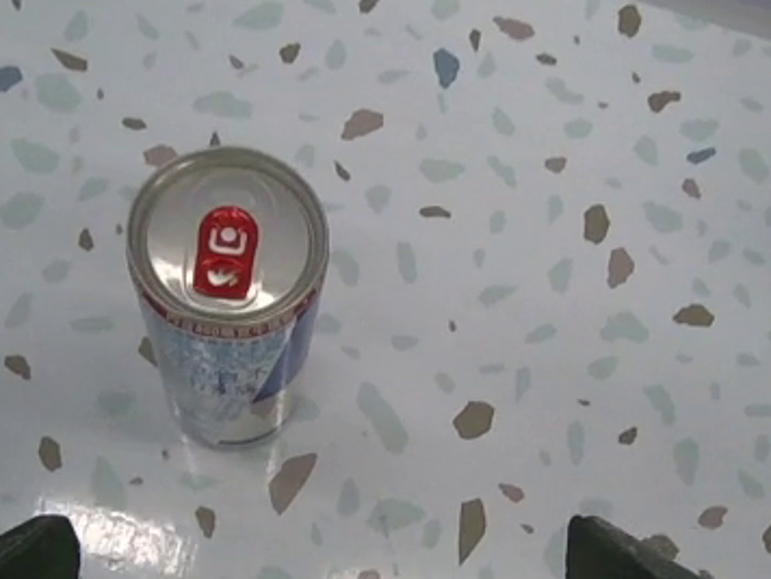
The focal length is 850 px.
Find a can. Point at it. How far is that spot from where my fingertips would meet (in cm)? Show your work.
Where the fingertips would meet: at (317, 535), depth ≈ 14.8 cm
Can: at (228, 224), depth ≈ 21.7 cm
Ahead = object depth − fingertip depth = 21.7 − 14.8 = 6.9 cm
Right of the fingertips ≈ -2.7 cm
Down from the fingertips ≈ -6.8 cm
Distance = √(ahead² + right² + down²) = √(6.9² + (-2.7)² + (-6.8)²) = 10.1 cm
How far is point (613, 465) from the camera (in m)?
0.35
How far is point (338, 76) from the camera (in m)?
0.39
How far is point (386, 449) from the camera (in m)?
0.34
